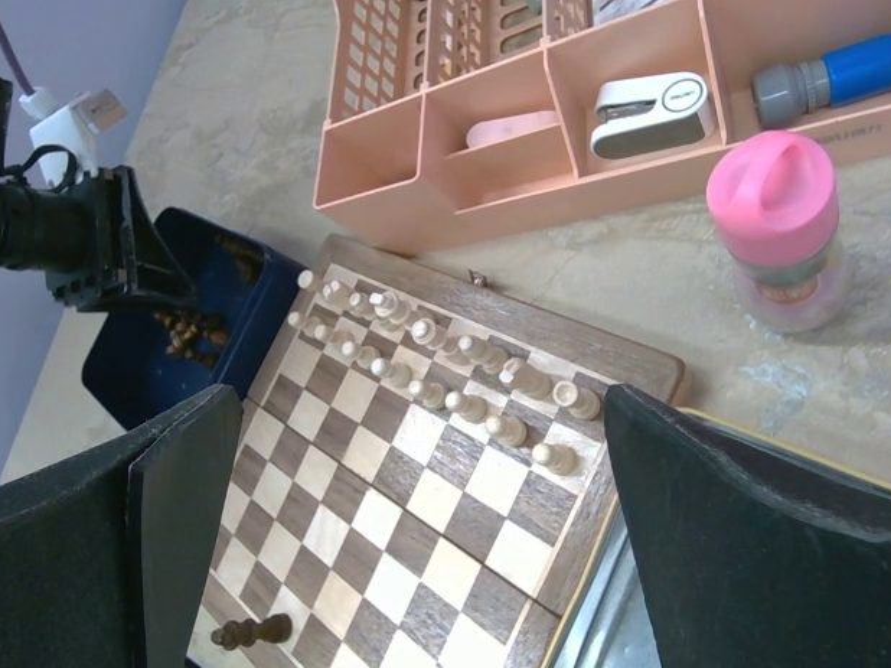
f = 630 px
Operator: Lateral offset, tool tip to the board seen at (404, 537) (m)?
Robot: 0.012m to the left.
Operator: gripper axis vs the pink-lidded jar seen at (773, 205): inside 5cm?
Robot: Nope.
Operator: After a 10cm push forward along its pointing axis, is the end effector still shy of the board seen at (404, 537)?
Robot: Nope.
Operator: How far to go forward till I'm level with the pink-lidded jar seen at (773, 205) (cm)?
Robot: Roughly 8.7cm.
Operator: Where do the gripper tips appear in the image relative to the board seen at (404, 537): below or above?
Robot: Above.
